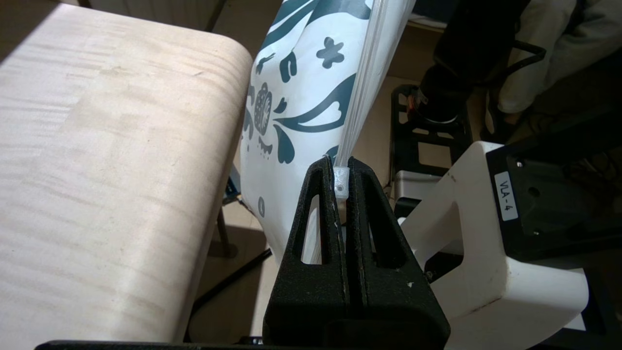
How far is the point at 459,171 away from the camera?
0.309 meters

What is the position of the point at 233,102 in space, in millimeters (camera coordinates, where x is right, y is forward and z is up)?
(-86, 338, 79)

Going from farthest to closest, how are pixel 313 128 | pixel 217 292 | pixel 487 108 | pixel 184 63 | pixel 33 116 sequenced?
pixel 487 108
pixel 217 292
pixel 184 63
pixel 33 116
pixel 313 128

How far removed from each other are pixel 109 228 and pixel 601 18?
65.05 inches

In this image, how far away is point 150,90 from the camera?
1.006ft

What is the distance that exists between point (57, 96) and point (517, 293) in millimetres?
409

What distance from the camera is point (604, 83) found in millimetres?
1824

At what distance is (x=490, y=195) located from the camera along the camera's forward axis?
9.83 inches

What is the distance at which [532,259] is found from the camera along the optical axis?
0.212 metres

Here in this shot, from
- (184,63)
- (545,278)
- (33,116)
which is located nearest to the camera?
(545,278)

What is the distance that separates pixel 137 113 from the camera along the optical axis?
28.9 cm

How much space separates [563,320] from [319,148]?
0.761 feet

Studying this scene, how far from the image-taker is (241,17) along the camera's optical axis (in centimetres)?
161.9

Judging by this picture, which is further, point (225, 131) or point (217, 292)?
point (217, 292)

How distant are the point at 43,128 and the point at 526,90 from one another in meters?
1.523

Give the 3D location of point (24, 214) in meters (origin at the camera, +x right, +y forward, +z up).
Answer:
(-0.209, 0.224, -0.028)

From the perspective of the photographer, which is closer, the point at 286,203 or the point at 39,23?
the point at 286,203

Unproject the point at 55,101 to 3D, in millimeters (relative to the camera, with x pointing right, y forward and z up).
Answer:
(-233, 281, 66)

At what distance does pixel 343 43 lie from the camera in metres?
0.142

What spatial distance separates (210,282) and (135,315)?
794 millimetres

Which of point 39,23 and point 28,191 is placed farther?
point 39,23

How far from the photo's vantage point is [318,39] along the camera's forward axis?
0.150 m

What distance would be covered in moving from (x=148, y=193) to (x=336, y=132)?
18.3 centimetres
